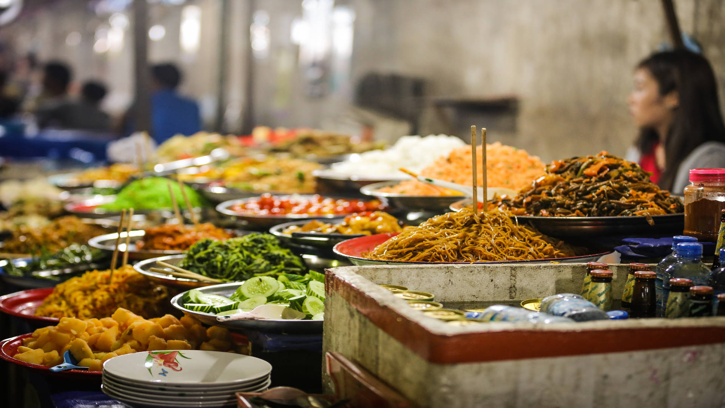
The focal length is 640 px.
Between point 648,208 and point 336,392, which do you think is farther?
point 648,208

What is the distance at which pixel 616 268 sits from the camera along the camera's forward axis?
1.82 metres

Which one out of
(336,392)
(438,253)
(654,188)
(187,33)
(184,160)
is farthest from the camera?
(187,33)

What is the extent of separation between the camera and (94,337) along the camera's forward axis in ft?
7.00

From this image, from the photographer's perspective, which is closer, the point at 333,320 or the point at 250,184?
the point at 333,320

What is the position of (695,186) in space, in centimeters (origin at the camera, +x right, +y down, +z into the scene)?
(104, -5, 200)

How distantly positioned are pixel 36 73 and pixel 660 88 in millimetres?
23748

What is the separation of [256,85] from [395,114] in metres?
6.86

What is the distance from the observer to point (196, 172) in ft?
19.9

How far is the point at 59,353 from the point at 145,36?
8538 mm

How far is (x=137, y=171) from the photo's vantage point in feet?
22.5

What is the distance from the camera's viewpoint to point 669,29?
5.01 meters

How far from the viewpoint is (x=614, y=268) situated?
1816 mm

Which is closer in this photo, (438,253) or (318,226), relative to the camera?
(438,253)

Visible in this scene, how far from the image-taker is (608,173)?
2.47m

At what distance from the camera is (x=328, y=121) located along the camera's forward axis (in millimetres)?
13430

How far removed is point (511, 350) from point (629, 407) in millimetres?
305

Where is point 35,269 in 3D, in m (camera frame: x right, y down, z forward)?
(-1.71, 0.34, 3.35)

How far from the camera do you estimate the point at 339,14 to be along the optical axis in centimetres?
1292

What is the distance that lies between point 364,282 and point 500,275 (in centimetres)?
44

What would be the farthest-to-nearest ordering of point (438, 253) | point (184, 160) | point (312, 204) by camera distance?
point (184, 160)
point (312, 204)
point (438, 253)

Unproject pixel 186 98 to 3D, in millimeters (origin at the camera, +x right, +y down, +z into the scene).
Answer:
(-3103, -1852, 11297)

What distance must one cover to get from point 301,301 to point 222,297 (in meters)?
0.37
